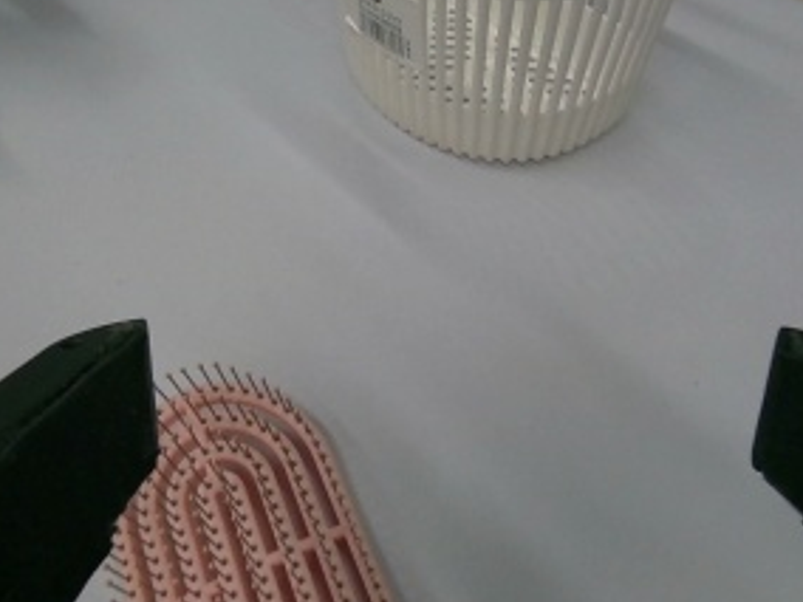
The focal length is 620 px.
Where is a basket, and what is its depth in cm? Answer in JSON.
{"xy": [516, 46], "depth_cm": 22.7}
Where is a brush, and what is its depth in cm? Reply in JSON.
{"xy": [255, 518], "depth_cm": 18.5}
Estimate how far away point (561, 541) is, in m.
0.190
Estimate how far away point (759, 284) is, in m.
0.238
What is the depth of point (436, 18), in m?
0.224
